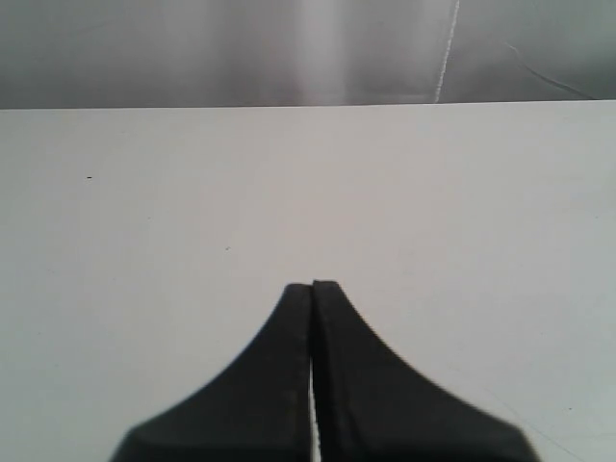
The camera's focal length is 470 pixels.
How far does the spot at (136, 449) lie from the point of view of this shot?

0.052 meters.

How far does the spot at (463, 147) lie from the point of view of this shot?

0.522 meters.

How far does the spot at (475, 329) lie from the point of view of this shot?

0.343 meters.

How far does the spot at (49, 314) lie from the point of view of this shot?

0.364 meters.

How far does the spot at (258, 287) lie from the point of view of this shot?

0.375 meters.

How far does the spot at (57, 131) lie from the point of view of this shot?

0.562 meters.

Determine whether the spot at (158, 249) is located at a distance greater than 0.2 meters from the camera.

Yes.

